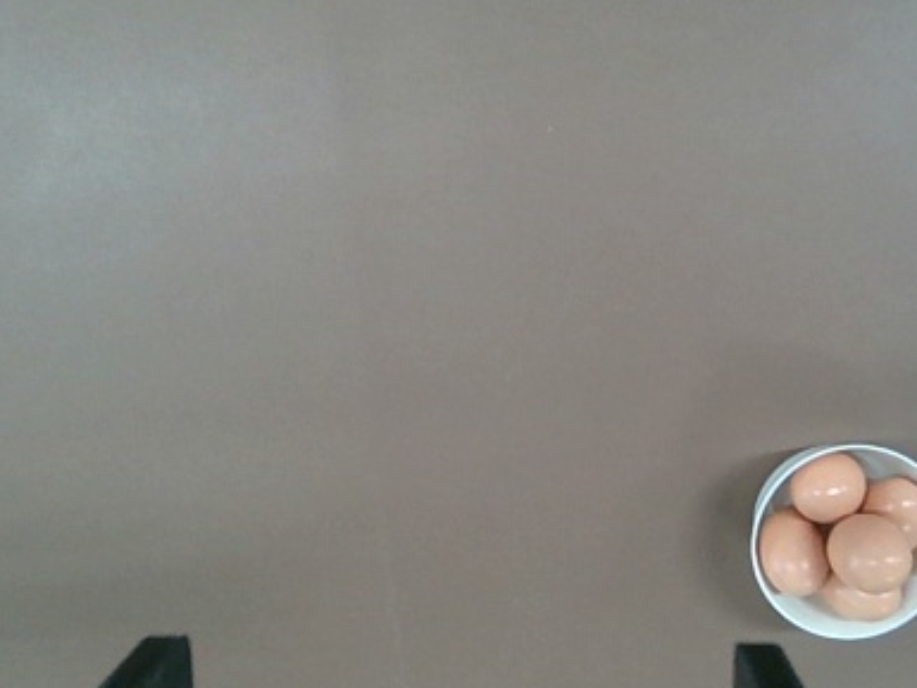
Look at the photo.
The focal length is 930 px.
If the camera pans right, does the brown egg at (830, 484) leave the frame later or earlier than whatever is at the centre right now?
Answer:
later
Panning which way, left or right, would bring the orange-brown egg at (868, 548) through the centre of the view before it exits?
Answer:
right
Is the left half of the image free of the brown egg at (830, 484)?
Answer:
yes
